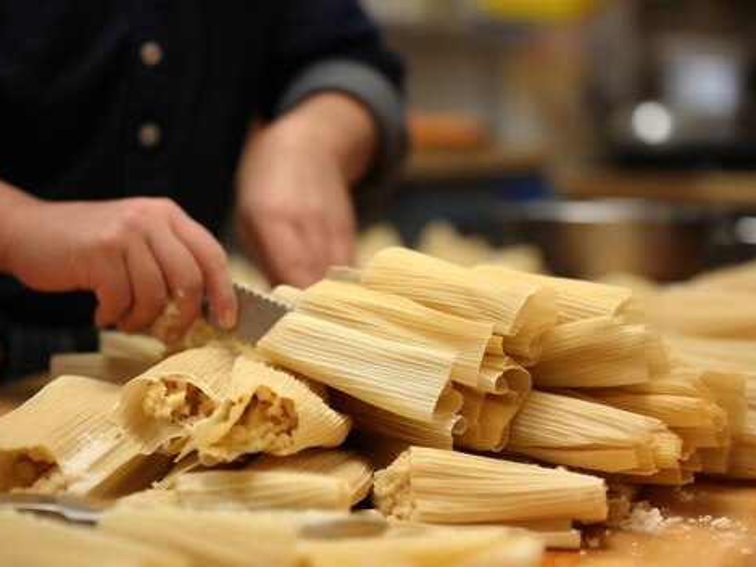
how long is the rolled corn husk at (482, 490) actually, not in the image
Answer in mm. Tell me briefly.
That's around 144mm.
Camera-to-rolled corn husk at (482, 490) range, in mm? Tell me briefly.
The camera is 1085mm from the rolled corn husk at (482, 490).
